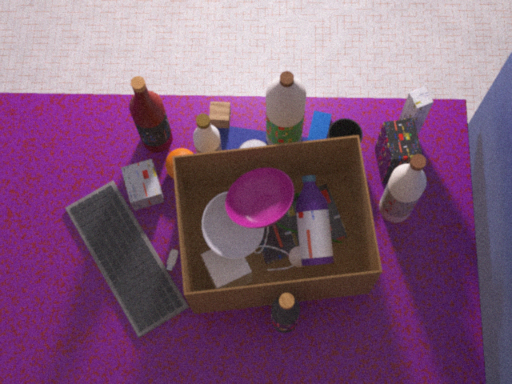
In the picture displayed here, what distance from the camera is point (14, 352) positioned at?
173.7cm

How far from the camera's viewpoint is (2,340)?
1.746 m

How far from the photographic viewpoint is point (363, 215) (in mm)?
1689

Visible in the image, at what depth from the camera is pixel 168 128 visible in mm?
1820

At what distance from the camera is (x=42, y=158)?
1886mm

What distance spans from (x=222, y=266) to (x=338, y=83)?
3.905ft

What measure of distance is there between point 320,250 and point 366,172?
29.7 centimetres

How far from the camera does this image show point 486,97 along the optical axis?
1.916 m

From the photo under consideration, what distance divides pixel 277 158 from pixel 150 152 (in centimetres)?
34.8

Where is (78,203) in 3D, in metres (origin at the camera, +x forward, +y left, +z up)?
(1.830, 0.418, -0.027)

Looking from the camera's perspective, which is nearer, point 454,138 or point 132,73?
point 454,138

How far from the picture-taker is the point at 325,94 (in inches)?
105.33

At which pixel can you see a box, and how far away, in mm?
(417, 106), 1689 mm

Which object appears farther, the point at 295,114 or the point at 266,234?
the point at 266,234

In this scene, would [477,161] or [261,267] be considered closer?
[261,267]

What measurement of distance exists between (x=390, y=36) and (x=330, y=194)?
3.652 ft

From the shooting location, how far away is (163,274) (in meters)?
1.772

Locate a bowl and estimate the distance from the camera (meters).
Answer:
(259, 198), 1.685 meters

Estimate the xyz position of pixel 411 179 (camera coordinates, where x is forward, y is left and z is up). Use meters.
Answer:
(1.605, -0.322, 0.026)
